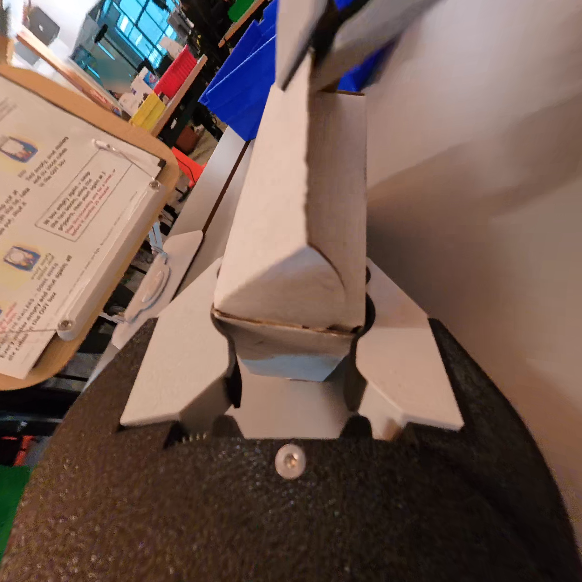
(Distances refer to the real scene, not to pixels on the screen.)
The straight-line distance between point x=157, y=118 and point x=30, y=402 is 69.5 in.
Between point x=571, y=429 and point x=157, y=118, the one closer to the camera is point x=571, y=429.
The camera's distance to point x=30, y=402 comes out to 22.2 in.
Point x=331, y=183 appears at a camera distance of 3.8 in.
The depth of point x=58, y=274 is 11.1 in.
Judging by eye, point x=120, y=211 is 12.4 in from the camera.
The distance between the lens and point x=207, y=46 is 114.9 in.
